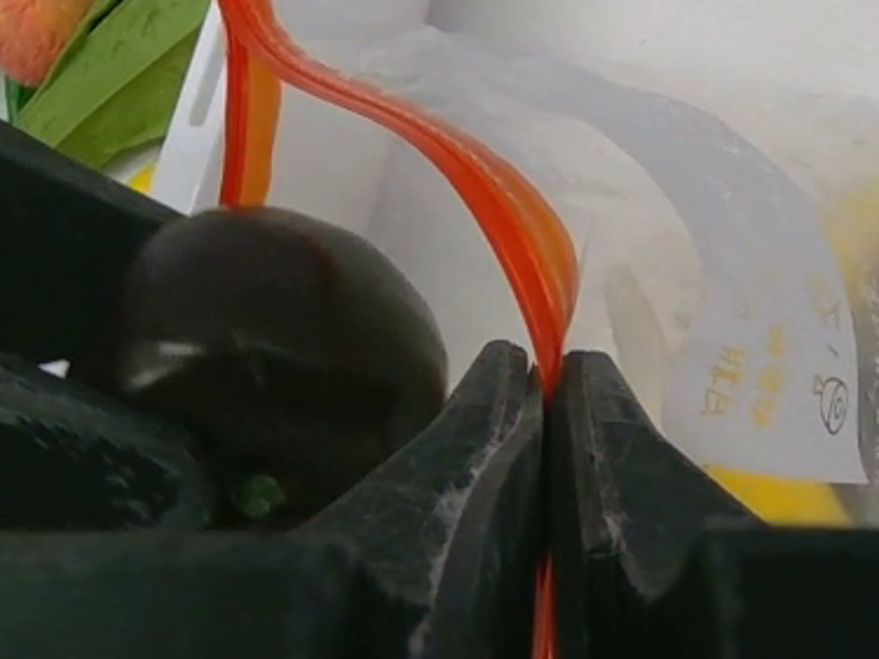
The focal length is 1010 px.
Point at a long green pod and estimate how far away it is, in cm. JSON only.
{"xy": [130, 50], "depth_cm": 47.3}
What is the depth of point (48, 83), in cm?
48.9
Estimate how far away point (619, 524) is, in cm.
8.2
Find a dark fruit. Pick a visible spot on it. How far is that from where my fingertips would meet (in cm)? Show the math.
Where the fingertips would meet: at (547, 368), depth ≈ 14.9 cm
Dark fruit: at (282, 343), depth ≈ 14.4 cm
Forward = object depth - fingertip depth = 14.4 - 14.9 = -0.5 cm
Right of the fingertips ≈ -3.8 cm
Down from the fingertips ≈ -0.4 cm
Total distance = √(forward² + right² + down²) = √((-0.5)² + (-3.8)² + (-0.4)²) = 3.9 cm
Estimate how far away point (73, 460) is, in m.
0.127
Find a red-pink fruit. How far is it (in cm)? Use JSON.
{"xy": [36, 15], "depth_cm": 49.8}
